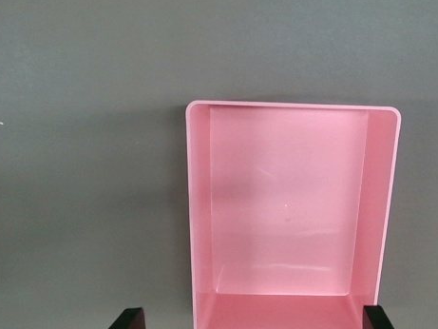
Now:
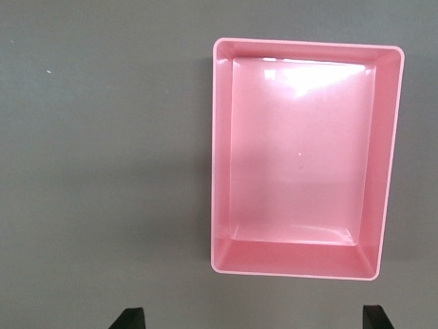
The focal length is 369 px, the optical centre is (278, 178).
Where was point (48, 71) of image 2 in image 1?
[1, 124]
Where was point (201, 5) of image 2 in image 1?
[172, 49]
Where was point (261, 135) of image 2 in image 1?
[244, 188]
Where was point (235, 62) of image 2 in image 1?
[212, 111]
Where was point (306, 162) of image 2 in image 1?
[293, 214]
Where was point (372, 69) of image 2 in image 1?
[363, 118]
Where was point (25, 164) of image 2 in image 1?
out of view
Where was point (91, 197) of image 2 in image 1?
[61, 254]
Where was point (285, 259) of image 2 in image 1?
[273, 318]
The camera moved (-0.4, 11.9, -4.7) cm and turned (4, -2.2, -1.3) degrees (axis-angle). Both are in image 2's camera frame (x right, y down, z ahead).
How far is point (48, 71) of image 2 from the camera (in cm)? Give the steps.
Same point in image 1: (1, 124)
Lens distortion: small
Corrected for the turn = (1, 124) rotated by (-4, 2.2, 1.3) degrees = (26, 145)
Parallax in y = 145 - 71 = 74 px
Pixels from centre = 145 - 178 = -33 px
Depth = (focal length × move down - pixels from centre × move ahead) / parallax = (369 × 11.9 - (-33) × (-4.7)) / 74 = (4391.1 - 155.1) / 74 = 4236 / 74 = 57.2 cm
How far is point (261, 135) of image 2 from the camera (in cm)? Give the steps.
Same point in image 1: (244, 188)
Lens distortion: small
Corrected for the turn = (244, 188) rotated by (-4, 2.2, 1.3) degrees = (258, 213)
Parallax in y = 213 - 135 = 78 px
Pixels from centre = 213 - 178 = 35 px
Depth = (focal length × move down - pixels from centre × move ahead) / parallax = (369 × 11.9 - 35 × (-4.7)) / 78 = (4391.1 - (-164.5)) / 78 = 4555.6 / 78 = 58.4 cm
